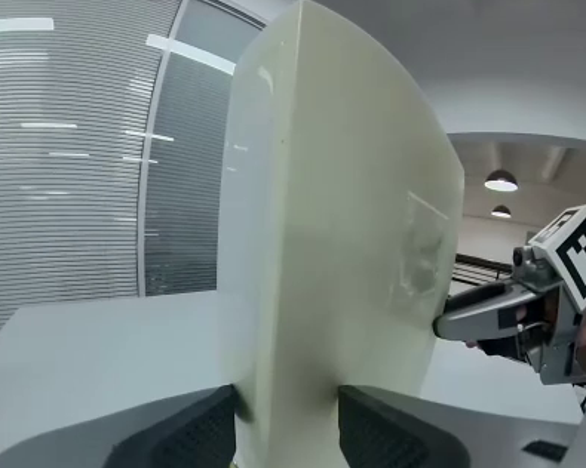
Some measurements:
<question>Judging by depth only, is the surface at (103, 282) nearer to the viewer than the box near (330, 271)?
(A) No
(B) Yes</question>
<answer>(A)</answer>
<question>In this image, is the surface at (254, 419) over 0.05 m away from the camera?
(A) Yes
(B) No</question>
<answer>(A)</answer>
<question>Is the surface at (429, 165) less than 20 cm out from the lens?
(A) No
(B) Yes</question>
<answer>(B)</answer>
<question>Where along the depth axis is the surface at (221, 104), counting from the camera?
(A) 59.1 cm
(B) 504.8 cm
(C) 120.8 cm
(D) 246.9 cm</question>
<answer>(C)</answer>
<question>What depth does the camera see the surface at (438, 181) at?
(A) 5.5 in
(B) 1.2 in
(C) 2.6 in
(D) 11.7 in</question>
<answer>(A)</answer>
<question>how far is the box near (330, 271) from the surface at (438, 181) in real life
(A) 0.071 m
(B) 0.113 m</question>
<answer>(B)</answer>
